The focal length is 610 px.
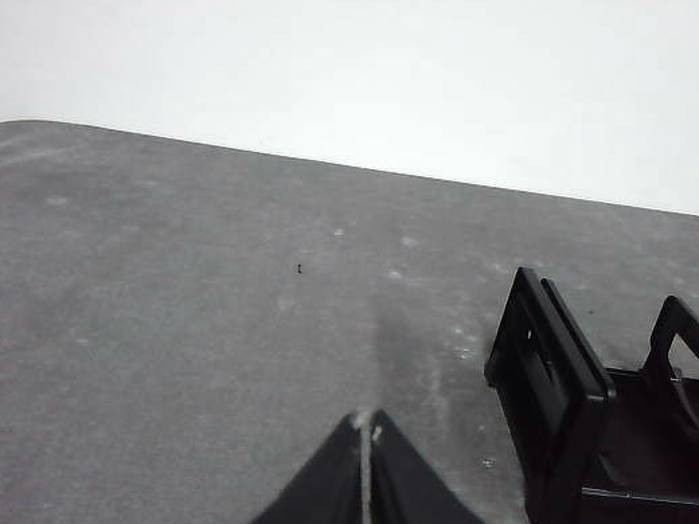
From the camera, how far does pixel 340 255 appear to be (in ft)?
1.67

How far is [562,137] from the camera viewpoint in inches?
28.17

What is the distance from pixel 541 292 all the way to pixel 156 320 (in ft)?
0.77

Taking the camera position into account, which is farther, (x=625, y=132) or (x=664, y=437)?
(x=625, y=132)

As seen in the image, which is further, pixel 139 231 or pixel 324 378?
pixel 139 231

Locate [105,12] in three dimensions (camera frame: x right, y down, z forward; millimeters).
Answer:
(-261, -267, 676)

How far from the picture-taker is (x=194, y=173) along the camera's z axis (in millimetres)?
635

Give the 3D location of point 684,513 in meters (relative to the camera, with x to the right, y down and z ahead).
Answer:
(0.157, 0.118, 0.279)

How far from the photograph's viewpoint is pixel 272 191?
62.1cm

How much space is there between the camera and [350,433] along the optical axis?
0.11 m

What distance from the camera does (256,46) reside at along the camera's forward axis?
68.5 cm

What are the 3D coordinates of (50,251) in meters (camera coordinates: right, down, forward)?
(-0.217, -0.007, 0.452)

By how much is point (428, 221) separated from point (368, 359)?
0.26 m

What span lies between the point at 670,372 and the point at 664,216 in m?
0.43

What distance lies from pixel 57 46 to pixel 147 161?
17.8 cm

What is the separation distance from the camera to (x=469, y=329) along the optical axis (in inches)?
16.94

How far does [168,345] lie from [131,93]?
0.44 metres

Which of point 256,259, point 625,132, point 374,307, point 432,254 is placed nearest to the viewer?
point 374,307

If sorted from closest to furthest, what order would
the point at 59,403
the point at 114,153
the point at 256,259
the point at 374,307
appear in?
the point at 59,403, the point at 374,307, the point at 256,259, the point at 114,153

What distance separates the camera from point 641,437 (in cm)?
34.2

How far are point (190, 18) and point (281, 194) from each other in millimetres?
227

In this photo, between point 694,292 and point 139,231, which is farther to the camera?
point 694,292

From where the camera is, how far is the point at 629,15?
0.66 m
